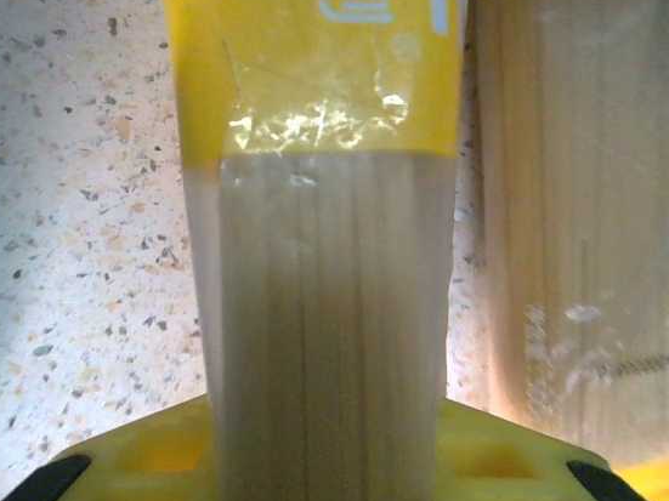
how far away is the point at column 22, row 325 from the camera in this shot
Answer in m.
About 0.11 metres.
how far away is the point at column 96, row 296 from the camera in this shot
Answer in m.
About 0.12 metres.
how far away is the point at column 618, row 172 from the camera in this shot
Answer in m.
About 0.12 metres.
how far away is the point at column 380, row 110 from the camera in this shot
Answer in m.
About 0.06 metres.
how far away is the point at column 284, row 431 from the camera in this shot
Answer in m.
About 0.06 metres.
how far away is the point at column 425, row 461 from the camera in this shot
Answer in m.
About 0.06 metres.
